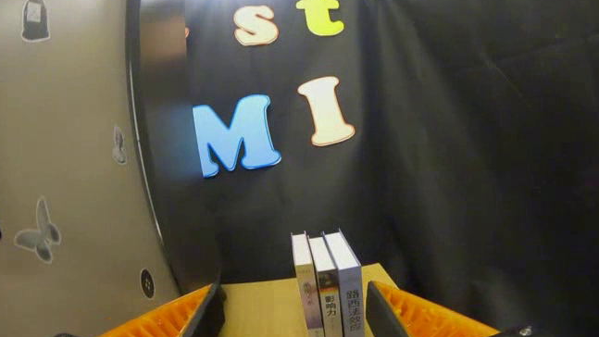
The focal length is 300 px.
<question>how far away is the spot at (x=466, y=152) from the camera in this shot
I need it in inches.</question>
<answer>31.1 in</answer>
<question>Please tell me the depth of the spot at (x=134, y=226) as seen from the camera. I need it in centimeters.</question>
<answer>31.2 cm</answer>
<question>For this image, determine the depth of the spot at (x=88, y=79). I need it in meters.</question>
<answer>0.234 m</answer>
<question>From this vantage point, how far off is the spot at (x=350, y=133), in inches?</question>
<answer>42.4 in</answer>
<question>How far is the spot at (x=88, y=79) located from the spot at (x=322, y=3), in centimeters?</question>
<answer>126.3 cm</answer>
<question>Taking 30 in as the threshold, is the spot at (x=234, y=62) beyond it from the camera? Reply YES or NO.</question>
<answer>YES</answer>
